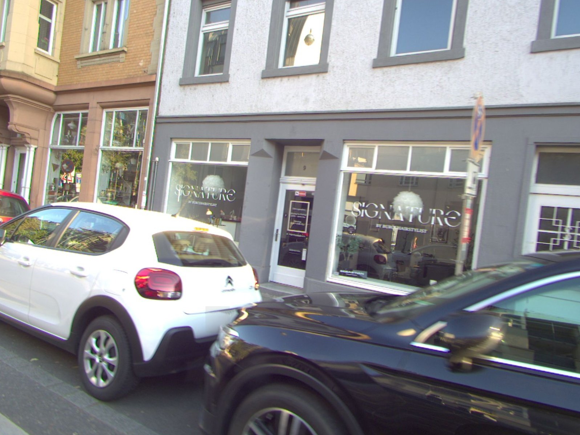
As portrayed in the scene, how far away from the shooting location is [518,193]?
5292 mm

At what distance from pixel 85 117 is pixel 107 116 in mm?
1183

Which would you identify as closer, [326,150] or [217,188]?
[326,150]

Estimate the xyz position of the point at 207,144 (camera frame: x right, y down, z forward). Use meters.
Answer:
(-1.89, -1.61, 8.23)

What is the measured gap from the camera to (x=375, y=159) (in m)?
6.39

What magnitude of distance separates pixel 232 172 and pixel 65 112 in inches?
212

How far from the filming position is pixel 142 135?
32.0 ft

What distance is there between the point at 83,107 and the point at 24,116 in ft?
6.32

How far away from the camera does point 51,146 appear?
1132cm

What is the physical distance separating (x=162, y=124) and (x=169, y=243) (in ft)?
21.2

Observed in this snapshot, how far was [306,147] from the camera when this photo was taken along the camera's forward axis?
7519 millimetres

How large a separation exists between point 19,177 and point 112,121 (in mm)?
4933

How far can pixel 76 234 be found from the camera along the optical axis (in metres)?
3.53

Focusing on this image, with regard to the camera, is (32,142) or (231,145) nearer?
(231,145)

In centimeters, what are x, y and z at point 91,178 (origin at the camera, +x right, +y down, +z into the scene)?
(-560, -106, 1009)

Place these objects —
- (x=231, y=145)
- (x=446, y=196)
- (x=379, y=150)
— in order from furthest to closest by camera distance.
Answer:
(x=446, y=196), (x=231, y=145), (x=379, y=150)

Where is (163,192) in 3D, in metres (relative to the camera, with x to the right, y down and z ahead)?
(-3.06, -0.58, 8.69)

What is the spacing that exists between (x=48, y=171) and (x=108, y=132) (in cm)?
290

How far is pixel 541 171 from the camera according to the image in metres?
5.36

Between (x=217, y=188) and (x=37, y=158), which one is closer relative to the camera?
(x=217, y=188)

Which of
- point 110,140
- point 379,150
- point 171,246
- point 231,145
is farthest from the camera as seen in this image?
point 110,140

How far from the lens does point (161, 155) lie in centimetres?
877

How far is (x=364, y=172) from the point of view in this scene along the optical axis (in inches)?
254
